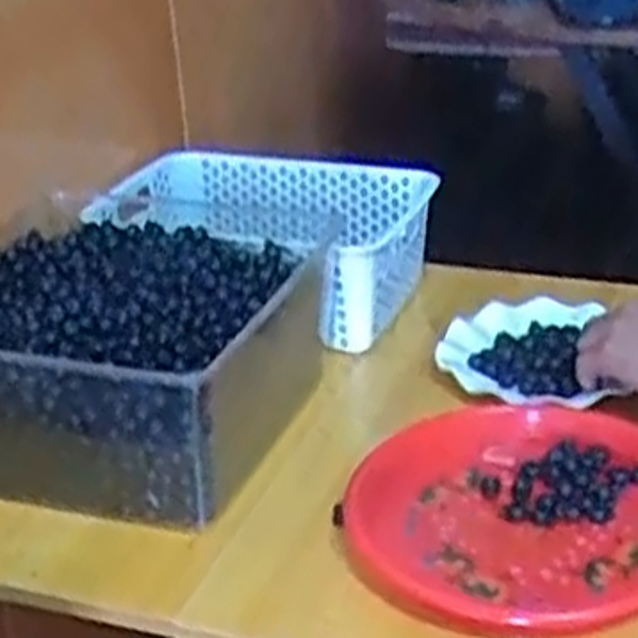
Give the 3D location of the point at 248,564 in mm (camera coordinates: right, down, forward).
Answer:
(-51, 178, 864)

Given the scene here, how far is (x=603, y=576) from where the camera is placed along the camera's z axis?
2.580 ft

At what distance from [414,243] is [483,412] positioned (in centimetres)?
27.2

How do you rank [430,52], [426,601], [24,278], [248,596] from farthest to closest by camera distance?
[430,52] > [24,278] > [248,596] > [426,601]

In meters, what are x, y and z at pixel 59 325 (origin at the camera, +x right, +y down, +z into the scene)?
(-0.209, 0.005, 0.974)

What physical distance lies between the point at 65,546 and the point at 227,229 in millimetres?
327

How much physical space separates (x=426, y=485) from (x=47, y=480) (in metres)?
0.289

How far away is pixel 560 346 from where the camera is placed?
40.97 inches

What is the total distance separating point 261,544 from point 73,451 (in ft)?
0.505

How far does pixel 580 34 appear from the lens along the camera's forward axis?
1.247 meters

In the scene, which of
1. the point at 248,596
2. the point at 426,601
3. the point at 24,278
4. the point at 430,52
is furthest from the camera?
the point at 430,52

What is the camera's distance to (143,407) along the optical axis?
841mm

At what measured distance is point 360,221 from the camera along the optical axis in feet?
3.995

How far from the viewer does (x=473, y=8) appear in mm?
1384

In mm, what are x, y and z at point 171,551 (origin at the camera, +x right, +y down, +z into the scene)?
(-107, 170, 869)

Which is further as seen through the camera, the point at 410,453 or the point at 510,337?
the point at 510,337

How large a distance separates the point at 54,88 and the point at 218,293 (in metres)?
0.486

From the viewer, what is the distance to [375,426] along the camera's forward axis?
3.580 ft

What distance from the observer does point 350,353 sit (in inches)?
43.00

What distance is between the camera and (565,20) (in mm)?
1246

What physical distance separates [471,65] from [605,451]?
43.16 inches

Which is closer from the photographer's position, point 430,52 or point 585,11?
point 585,11

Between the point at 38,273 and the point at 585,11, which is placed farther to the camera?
the point at 585,11
